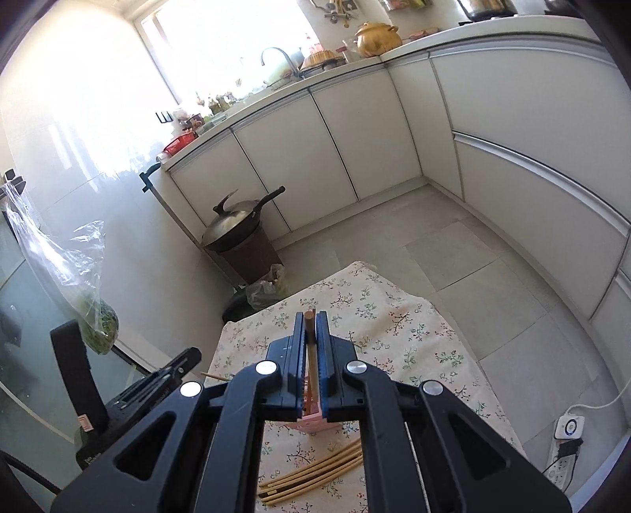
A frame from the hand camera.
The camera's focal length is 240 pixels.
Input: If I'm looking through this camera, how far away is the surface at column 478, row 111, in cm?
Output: I'd say 50.1 cm.
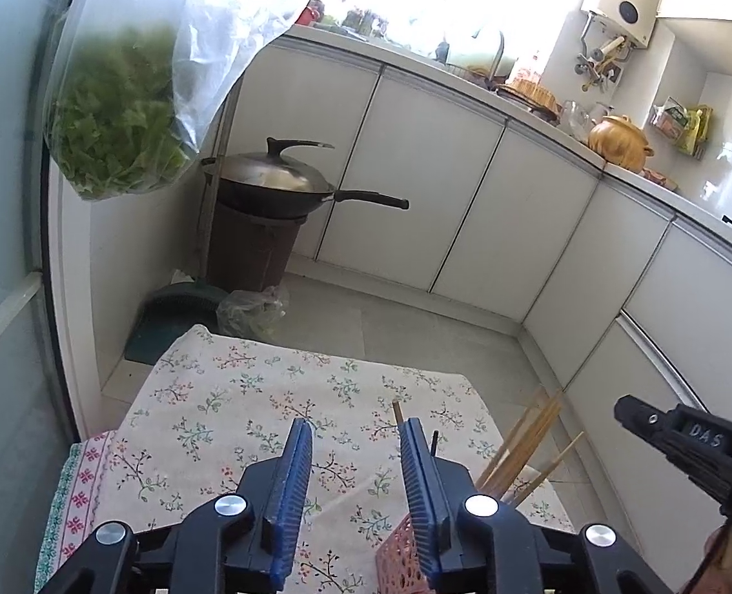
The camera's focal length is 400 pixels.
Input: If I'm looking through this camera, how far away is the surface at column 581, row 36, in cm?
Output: I'd say 132.1 cm.
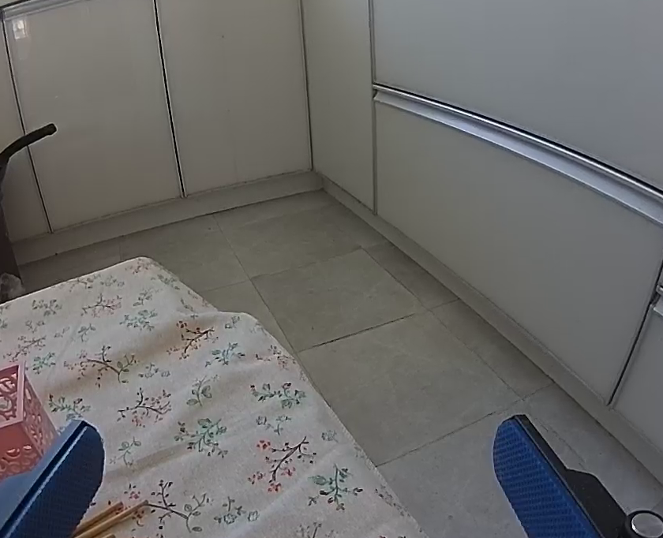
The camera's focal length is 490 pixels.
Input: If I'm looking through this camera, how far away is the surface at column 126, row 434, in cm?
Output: I'd say 40.2 cm.
